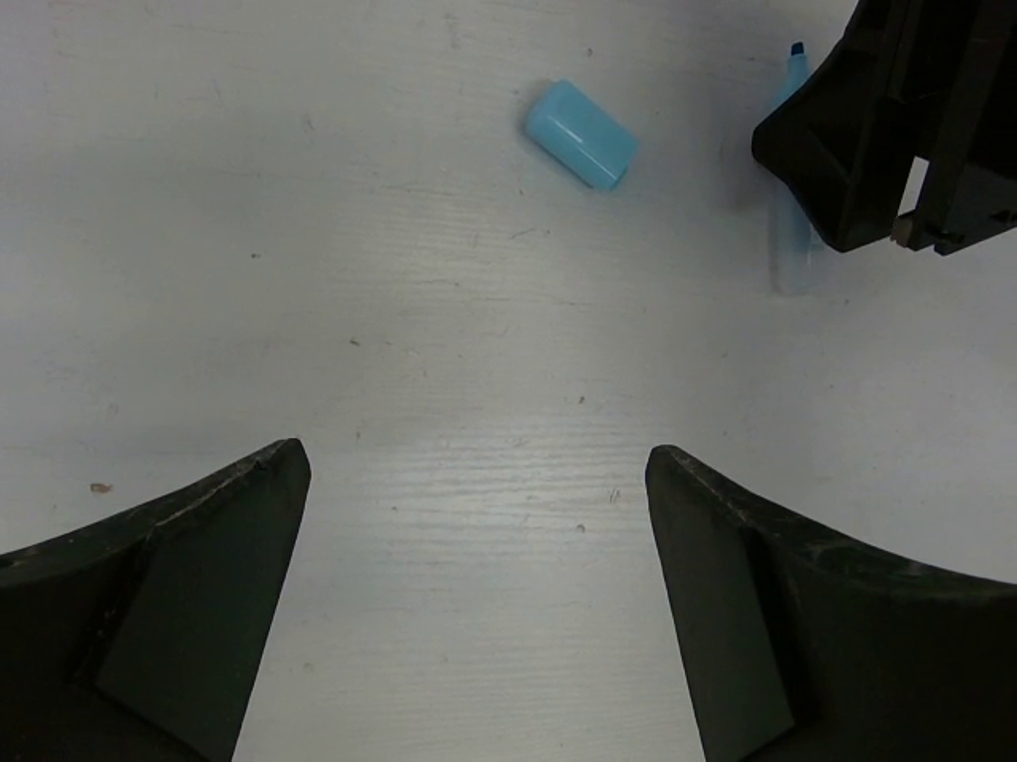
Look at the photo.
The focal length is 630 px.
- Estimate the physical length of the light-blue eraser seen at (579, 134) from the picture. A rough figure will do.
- about 4 cm
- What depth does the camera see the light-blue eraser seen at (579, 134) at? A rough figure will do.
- about 23 cm
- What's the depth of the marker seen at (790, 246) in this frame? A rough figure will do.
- about 26 cm
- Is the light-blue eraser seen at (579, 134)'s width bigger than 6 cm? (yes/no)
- no
